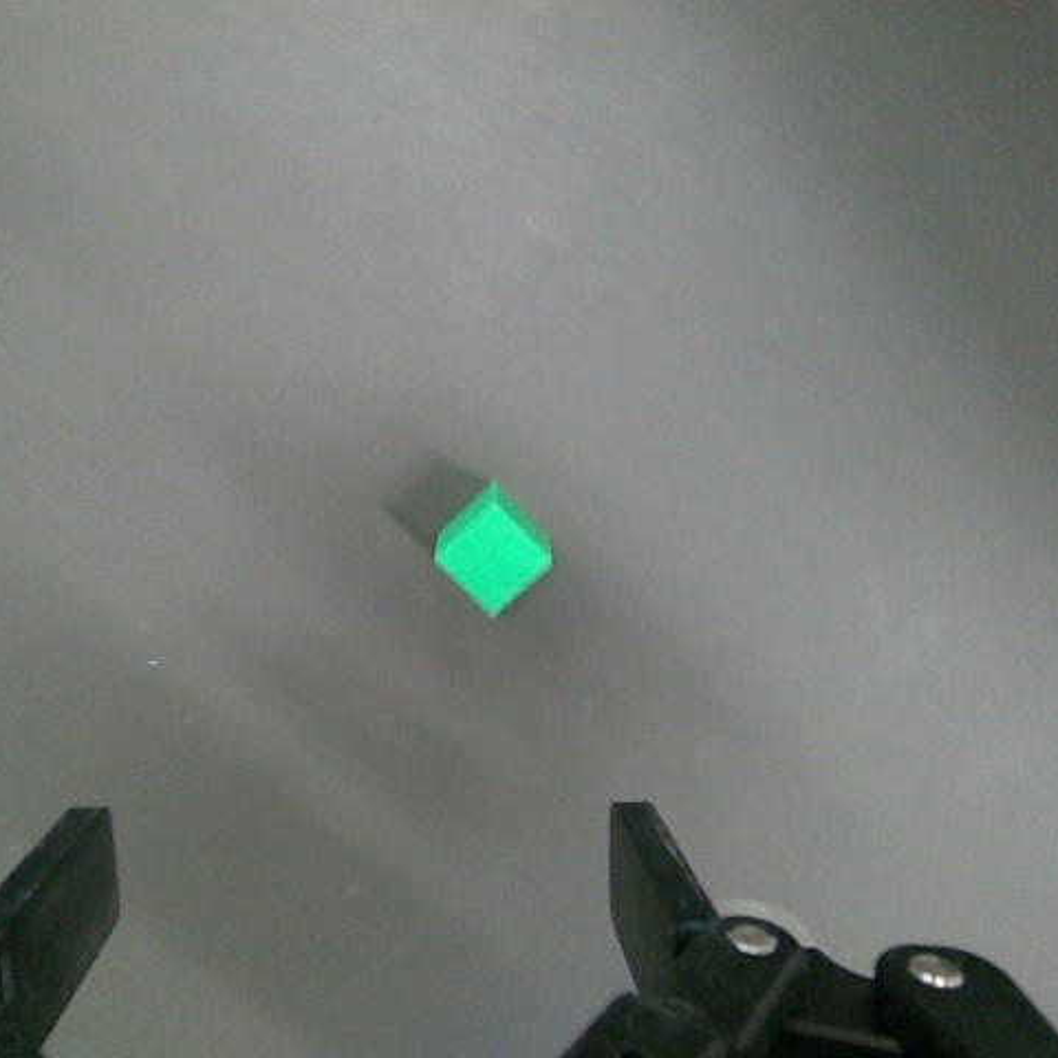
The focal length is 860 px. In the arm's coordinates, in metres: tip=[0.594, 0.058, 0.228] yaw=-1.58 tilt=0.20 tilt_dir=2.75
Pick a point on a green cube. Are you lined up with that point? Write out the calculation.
Green cube: pixel (492, 549)
Spot straight below the gripper: (434, 537)
Offset right in the image ≈ 0.026 m
Offset up in the image ≈ 0.004 m
Image right, in the arm's axes = (cos(yaw), sin(yaw)) = (cos(-1.58), sin(-1.58)) = (-0.009, -1.000)
Image up, in the arm's axes = (-sin(yaw), cos(yaw)) = (1.000, -0.009)
Move = offset right · image right + offset up · image up = 0.026 · (-0.009, -1.000) + 0.004 · (1.000, -0.009) = (0.004, -0.026) m
New position = tip + move = (0.594, 0.058) + (0.004, -0.026) = (0.598, 0.032) m
Distance to move = √(0.004² + (-0.026)²) = 0.026 m
Lined up (within 0.02 m)? 0.026 ≥ 0.02, so no
